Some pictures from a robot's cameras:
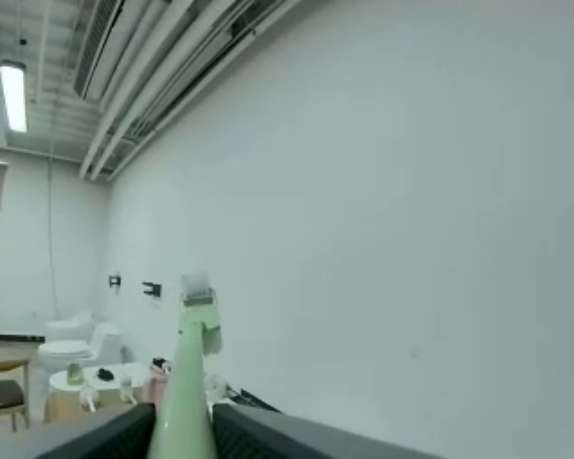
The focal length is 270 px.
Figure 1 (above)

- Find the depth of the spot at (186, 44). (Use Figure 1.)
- 1.44 meters
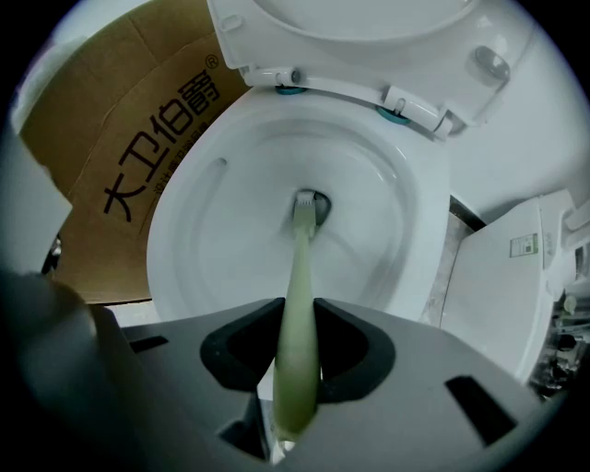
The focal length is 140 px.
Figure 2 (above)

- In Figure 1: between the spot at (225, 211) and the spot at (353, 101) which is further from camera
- the spot at (225, 211)
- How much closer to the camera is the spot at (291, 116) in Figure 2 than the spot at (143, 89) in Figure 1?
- 1.63 meters
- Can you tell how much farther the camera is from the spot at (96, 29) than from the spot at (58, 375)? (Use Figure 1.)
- 0.21 meters
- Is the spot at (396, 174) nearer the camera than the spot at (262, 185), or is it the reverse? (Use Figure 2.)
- the spot at (396, 174)
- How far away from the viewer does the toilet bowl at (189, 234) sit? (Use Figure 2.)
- 0.20 meters
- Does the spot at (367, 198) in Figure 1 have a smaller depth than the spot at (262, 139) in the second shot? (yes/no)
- no
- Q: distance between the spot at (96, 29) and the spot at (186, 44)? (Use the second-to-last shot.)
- 0.63 meters
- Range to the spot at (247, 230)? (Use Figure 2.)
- 0.28 meters
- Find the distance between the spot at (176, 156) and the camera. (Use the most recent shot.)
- 0.22 meters
